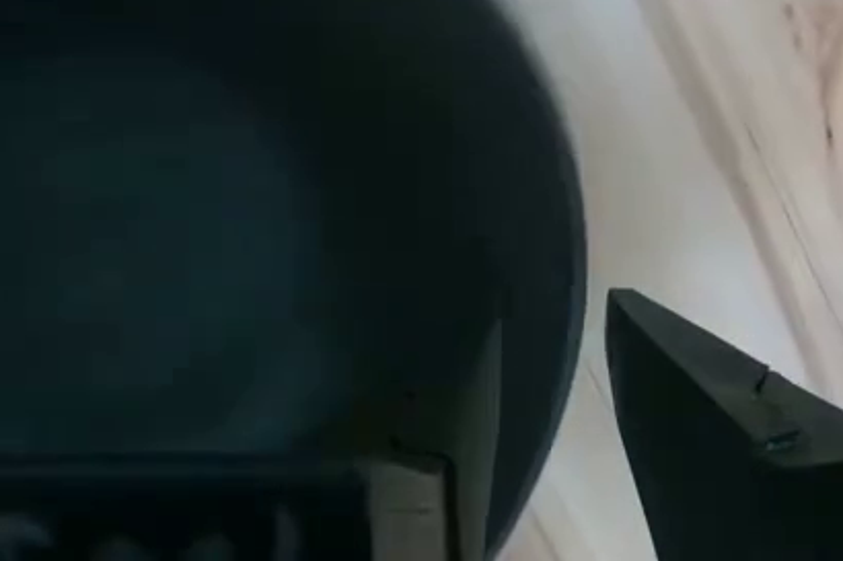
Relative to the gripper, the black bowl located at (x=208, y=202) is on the left.
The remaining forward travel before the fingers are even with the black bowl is 5.1 centimeters.
